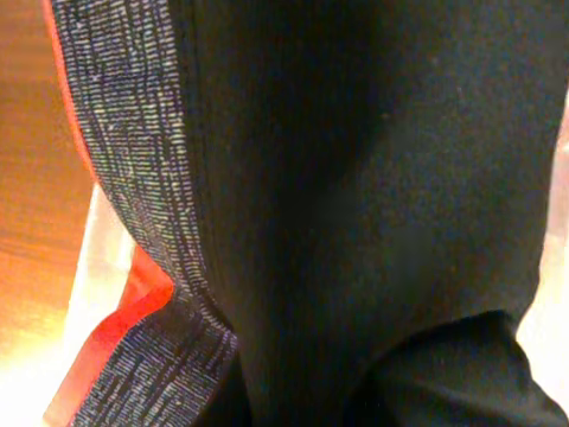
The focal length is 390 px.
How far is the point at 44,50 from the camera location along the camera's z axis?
596 millimetres

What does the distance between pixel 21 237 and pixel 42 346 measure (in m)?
0.162

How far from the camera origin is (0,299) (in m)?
0.552

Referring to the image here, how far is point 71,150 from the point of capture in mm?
551

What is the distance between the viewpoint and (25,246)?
55.2 cm

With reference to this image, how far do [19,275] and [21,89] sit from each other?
0.968ft

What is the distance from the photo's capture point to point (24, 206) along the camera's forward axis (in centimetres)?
56.3

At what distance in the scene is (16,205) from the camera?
568 mm

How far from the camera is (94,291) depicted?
0.361 metres

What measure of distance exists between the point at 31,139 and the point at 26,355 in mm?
318

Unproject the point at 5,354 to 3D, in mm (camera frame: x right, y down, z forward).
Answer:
(-398, 200, 535)

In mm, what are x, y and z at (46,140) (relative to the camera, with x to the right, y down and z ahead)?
(-359, -110, 568)

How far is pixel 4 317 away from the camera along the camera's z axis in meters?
0.545

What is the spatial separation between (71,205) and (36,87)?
213mm
